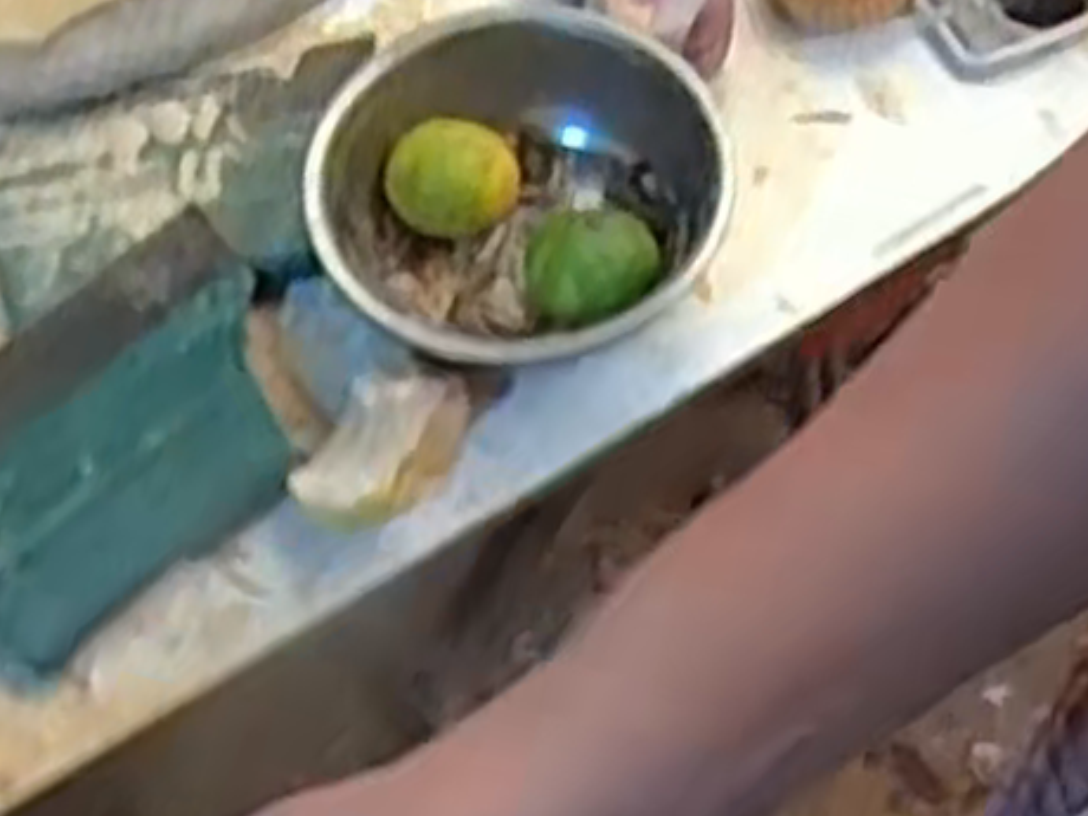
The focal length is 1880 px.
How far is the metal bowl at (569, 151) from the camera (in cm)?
77.4
